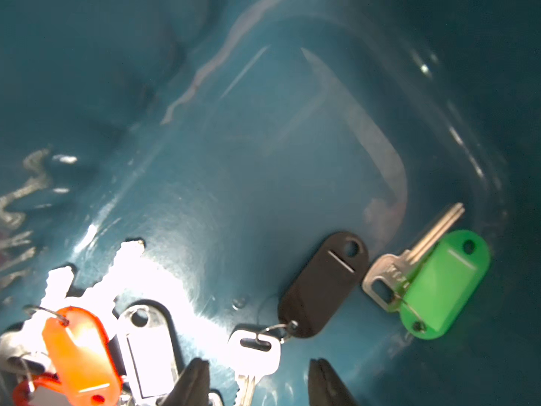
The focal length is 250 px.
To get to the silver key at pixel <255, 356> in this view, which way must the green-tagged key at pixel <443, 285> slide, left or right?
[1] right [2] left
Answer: 2
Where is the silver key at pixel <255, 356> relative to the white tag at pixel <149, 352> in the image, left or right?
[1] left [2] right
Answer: 2
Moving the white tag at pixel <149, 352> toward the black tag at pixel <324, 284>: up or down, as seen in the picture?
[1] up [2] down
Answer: 1
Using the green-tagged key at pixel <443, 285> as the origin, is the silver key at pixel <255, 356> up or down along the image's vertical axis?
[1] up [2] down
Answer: 2
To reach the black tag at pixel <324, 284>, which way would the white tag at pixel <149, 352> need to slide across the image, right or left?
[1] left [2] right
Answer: 2
